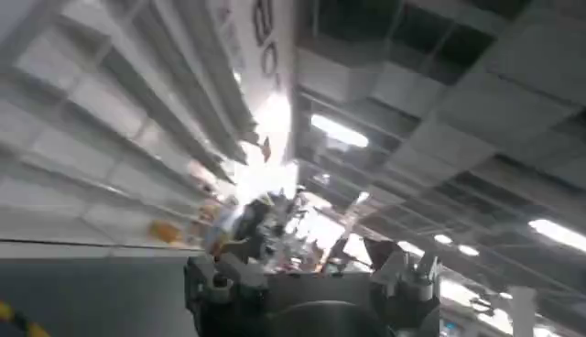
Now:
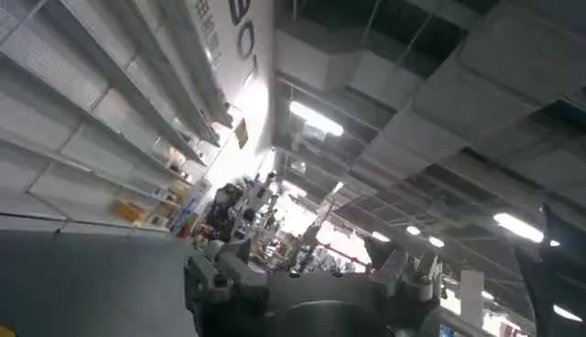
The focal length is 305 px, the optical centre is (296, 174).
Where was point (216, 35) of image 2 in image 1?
[243, 57]
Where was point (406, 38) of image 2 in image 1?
[428, 47]
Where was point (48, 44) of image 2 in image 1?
[100, 84]
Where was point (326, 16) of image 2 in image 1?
[345, 31]
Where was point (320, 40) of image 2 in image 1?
[340, 55]
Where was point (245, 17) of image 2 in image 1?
[269, 38]
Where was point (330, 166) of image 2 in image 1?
[353, 176]
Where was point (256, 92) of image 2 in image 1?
[279, 108]
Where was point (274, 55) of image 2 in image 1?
[295, 72]
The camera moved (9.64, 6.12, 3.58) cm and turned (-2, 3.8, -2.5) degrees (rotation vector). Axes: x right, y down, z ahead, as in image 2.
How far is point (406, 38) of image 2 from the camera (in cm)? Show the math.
In image 1: (428, 47)
Lens distortion: small
Without the rotation = (428, 47) rotated by (2, -3.8, 2.5) degrees = (412, 43)
Shift in x = 412 − 406 = 6 px, too small to triangulate
Depth by eye ≈ 435.9 cm
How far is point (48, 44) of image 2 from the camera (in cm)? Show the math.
In image 1: (100, 84)
Lens distortion: small
Without the rotation = (100, 84) rotated by (2, -3.8, 2.5) degrees = (72, 58)
Shift in x = 72 − 48 = 24 px
Pixels from centre = 72 − 296 = -224 px
Depth = (focal length × move right − pixels from centre × move ahead) ÷ shift = (305 × 9.64 − (-224) × 3.58) ÷ 24 = (2940.2 − (-801.92)) ÷ 24 = 3742.12 ÷ 24 = 155.9 cm
